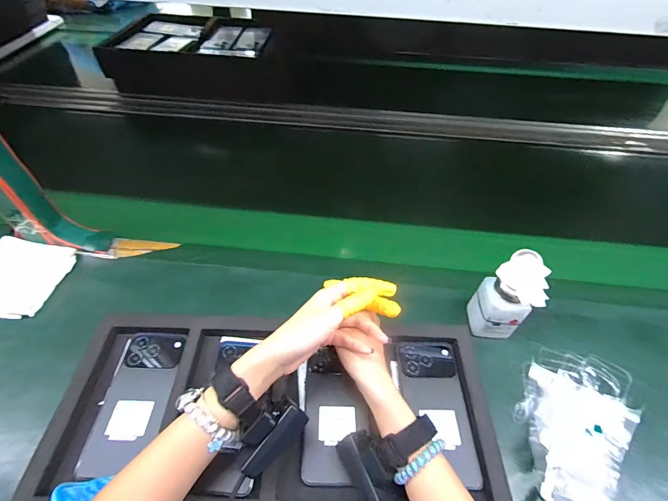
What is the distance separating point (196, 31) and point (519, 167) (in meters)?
1.026

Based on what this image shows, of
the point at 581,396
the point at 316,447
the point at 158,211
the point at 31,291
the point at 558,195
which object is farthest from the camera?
the point at 558,195

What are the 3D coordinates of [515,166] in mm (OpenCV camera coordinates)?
(550, -255, 1069)

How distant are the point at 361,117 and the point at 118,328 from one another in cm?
94.6

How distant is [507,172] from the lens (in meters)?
1.085

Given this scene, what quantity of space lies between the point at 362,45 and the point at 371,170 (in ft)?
2.046

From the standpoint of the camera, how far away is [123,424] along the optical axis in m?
0.393

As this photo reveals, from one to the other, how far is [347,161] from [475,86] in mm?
883

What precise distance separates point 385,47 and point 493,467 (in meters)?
1.506

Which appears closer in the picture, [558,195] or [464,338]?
[464,338]

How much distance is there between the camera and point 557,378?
45.9 centimetres

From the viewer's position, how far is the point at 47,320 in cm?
48.6

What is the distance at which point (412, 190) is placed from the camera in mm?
1195

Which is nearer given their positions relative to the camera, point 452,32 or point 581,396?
point 581,396

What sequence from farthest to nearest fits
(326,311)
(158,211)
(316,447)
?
(158,211) > (316,447) > (326,311)

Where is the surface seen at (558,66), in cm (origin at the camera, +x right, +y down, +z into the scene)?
(92.4, -75.7, 145.0)

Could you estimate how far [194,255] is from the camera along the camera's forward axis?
1.915 feet

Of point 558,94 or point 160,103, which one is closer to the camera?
point 160,103

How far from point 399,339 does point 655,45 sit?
1.553 meters

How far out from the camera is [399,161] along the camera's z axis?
1.158 meters

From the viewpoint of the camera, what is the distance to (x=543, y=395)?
45.0cm

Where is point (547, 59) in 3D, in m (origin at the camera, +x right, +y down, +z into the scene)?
(0.881, -0.791, 1.456)

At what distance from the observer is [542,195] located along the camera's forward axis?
1.042 meters
